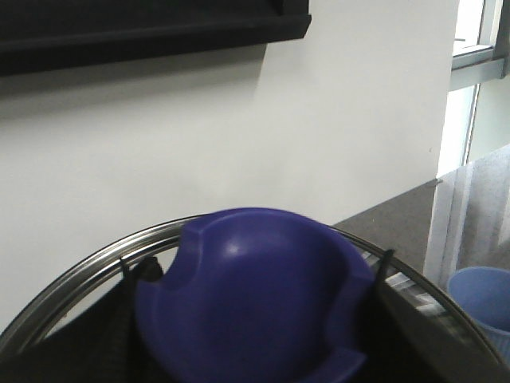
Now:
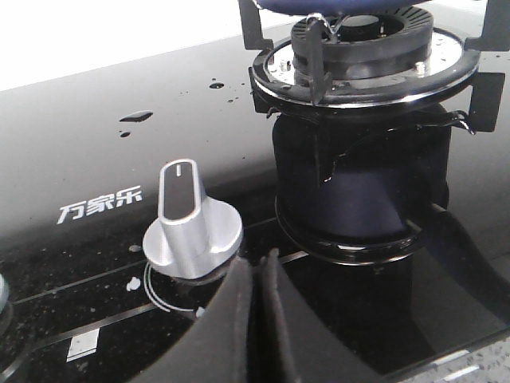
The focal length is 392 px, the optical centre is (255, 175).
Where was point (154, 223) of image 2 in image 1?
out of view
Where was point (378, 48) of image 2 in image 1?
out of view
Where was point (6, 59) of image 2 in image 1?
out of view
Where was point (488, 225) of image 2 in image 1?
out of view
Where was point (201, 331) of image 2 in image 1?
on the gripper
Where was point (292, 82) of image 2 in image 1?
out of view
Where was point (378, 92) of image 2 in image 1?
out of view
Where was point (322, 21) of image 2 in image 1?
out of view
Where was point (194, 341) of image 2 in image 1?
on the gripper
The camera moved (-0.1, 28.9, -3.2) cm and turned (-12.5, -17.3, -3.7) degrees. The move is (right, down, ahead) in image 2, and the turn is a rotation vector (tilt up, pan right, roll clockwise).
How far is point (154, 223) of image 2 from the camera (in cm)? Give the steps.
Match in image 1: out of view, so can't triangulate
Depth by eye ~ 17.2 cm
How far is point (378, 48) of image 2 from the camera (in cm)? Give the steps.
Match in image 1: out of view, so can't triangulate
Depth by eye ~ 27.8 cm
